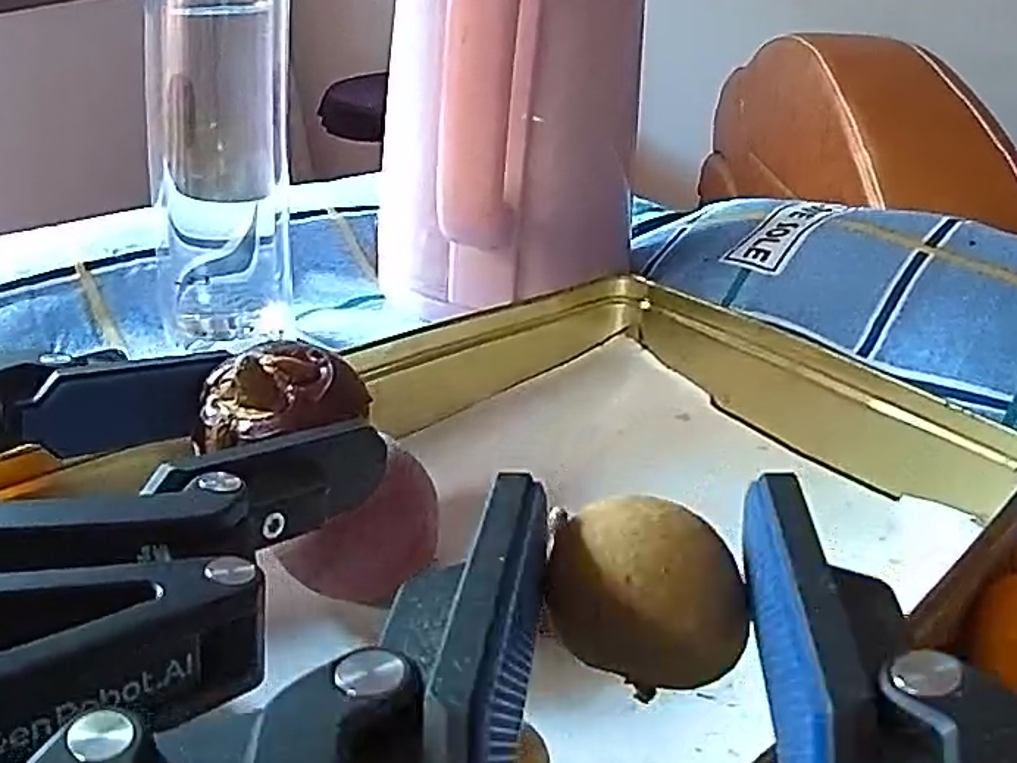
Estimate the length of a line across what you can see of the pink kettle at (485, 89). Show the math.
Physical span ≈ 12.4 cm
Opposite edges: (388, 83), (638, 99)
Span in pixels = √((638 - 388)² + (99 - 83)²) = 251 px
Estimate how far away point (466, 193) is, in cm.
36.5
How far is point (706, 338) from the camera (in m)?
0.37
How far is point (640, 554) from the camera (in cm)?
11.1
